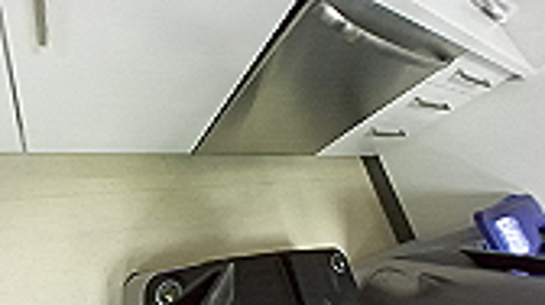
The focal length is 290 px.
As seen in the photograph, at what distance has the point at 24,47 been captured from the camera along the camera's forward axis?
1.757 ft

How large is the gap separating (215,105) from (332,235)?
867 millimetres

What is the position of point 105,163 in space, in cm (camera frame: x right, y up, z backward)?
(-55.7, -3.8, -98.4)

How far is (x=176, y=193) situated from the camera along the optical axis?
3.498 ft

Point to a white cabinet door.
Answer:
(137, 73)

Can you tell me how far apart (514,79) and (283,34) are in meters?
1.080

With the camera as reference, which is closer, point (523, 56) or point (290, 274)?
point (290, 274)

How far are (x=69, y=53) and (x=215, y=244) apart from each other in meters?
0.736

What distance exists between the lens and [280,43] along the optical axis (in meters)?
0.661

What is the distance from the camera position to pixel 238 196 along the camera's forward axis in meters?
1.201

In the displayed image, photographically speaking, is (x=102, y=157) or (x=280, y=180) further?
(x=280, y=180)

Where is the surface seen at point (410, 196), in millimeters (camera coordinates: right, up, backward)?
(714, -228, -1527)

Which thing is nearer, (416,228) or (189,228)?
(189,228)

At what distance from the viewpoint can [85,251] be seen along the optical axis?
0.852m

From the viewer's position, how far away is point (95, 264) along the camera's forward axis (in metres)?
0.850

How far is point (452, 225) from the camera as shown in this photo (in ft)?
4.501

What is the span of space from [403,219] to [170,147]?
1.239 m

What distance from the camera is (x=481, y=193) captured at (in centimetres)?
127.6
